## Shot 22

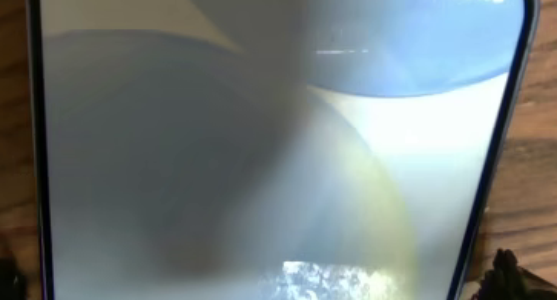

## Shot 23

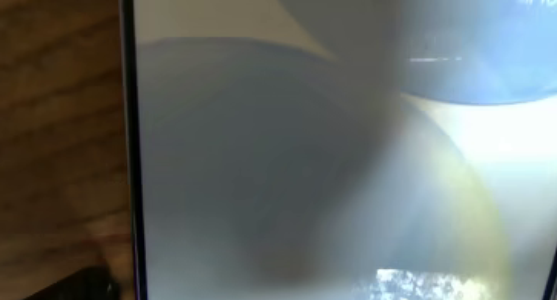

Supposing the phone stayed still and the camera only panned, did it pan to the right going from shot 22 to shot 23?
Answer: no
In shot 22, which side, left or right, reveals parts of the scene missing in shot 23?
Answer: right
